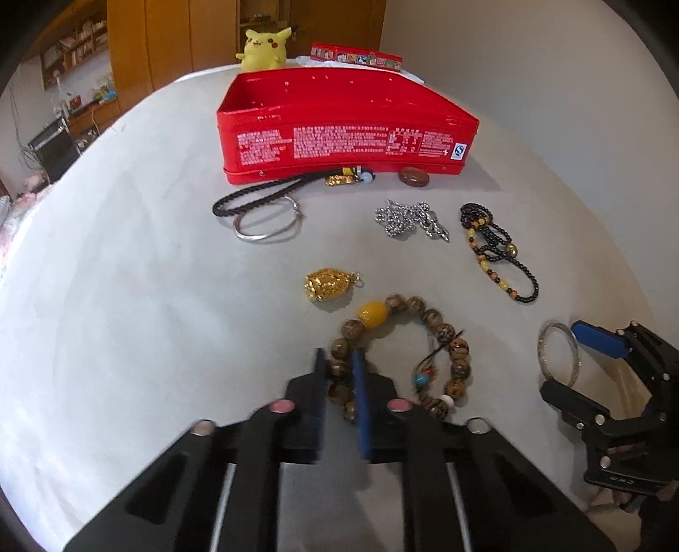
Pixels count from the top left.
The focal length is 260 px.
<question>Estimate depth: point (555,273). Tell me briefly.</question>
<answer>That's 7in.</answer>
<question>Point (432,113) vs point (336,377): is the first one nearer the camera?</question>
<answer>no</answer>
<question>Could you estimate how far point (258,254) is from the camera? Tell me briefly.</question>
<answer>It's 6in away.</answer>
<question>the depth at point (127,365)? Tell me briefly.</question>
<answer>That's 4in.</answer>
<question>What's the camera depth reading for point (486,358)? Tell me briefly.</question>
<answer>Depth: 5in.</answer>
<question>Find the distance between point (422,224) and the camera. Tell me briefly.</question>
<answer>The camera is 7in from point (422,224).</answer>
